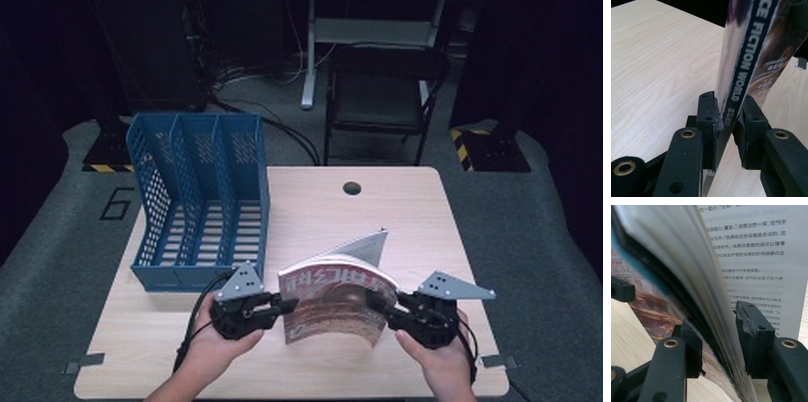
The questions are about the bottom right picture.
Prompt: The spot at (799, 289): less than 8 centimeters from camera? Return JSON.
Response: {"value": false}

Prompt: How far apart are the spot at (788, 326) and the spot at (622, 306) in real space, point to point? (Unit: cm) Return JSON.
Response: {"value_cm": 42.4}

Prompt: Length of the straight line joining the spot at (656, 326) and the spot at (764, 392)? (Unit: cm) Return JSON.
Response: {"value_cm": 16.4}

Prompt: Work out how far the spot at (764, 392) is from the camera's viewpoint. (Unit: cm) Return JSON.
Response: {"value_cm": 23.5}

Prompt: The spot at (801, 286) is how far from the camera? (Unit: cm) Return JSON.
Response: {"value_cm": 13.2}

